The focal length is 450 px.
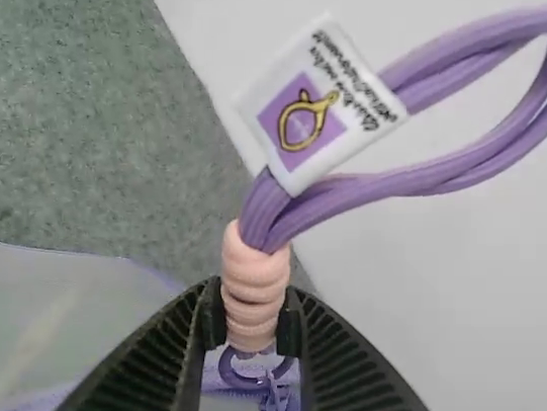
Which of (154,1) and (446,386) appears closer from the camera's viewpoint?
(446,386)

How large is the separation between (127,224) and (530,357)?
1.092 feet

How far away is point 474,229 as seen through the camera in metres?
0.353

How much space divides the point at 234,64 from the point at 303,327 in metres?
0.386

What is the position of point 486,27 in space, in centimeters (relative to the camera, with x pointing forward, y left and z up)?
(7.7, -3.6, 3.0)

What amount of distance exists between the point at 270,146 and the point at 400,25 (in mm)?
303

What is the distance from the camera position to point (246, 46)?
436mm

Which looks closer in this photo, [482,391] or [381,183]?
[381,183]

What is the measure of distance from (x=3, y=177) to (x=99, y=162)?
0.070 m

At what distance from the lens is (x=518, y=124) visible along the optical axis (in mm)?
90

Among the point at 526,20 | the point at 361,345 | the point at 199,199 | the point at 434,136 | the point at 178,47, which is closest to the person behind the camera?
the point at 526,20

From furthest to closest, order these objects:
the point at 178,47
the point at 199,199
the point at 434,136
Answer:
the point at 178,47 → the point at 199,199 → the point at 434,136

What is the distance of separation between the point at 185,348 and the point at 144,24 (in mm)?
433

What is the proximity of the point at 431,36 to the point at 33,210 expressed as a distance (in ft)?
1.011

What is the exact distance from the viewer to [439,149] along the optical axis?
0.353 metres

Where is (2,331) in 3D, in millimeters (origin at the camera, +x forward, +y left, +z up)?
(277, 162, -75)

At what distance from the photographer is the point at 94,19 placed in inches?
16.71

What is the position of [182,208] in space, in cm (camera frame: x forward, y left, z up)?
(39.7, 7.9, -0.2)

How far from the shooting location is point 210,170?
436 millimetres

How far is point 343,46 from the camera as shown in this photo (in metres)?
0.083

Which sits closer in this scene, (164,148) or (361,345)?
(361,345)

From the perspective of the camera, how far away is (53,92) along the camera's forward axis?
0.365m

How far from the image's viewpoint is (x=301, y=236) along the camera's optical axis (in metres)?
0.456
